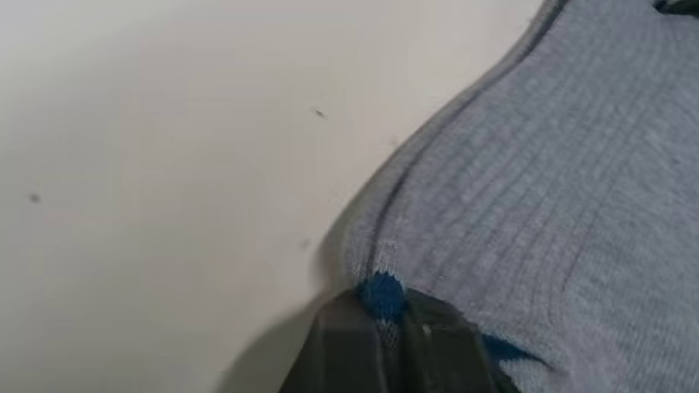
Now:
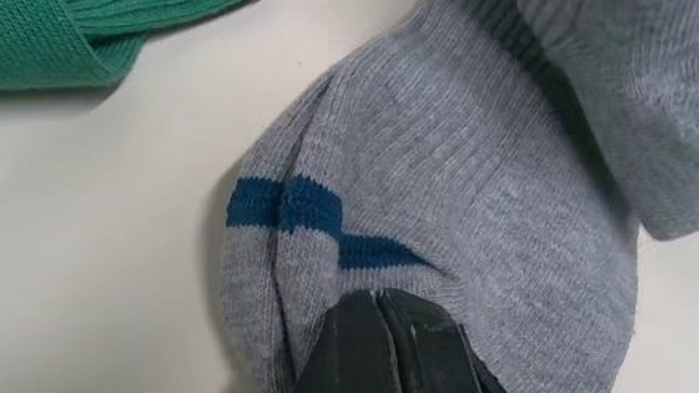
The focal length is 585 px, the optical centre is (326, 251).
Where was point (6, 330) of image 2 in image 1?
[34, 51]
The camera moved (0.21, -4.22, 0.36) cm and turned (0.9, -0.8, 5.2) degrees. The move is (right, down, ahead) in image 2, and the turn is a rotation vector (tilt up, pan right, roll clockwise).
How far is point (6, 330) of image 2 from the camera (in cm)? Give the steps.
Same point in image 1: (34, 51)
Lens distortion: small
Without the rotation = (34, 51) rotated by (-0.9, 0.8, -5.2) degrees = (29, 89)
Parallax in y = 89 - 330 = -241 px
Pixels from centre = 89 - 251 = -162 px
Depth = (focal length * move down - pixels from centre * move ahead) / parallax = (585 * (-4.22) - (-162) * 0.36) / (-241) = (-2468.7 - (-58.32)) / (-241) = -2410.38 / (-241) = 10.0 cm
